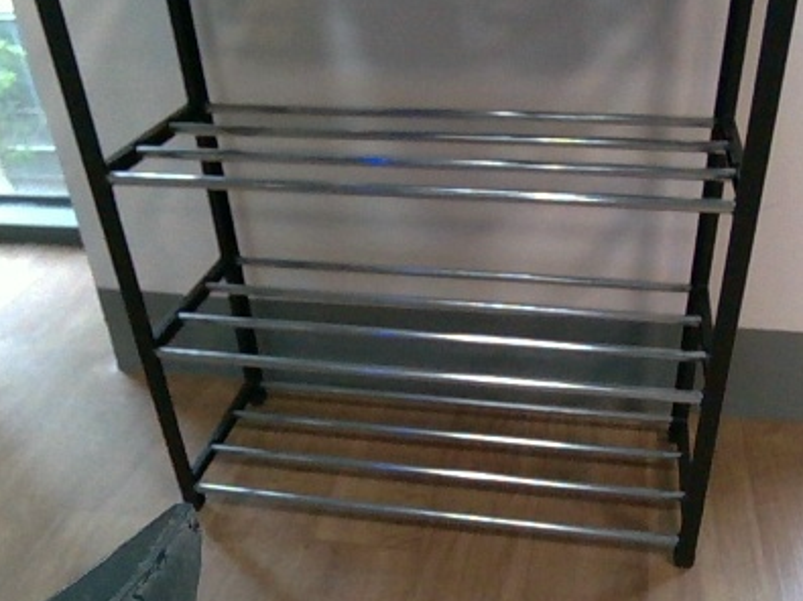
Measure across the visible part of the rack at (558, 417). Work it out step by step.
Actual span ≈ 50.5 cm
Edge pixels: (98, 210), (759, 210)
Apparent span = 759 − 98 = 661 px
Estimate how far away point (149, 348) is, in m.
0.74
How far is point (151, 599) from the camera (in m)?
0.08
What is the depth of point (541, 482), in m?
0.83
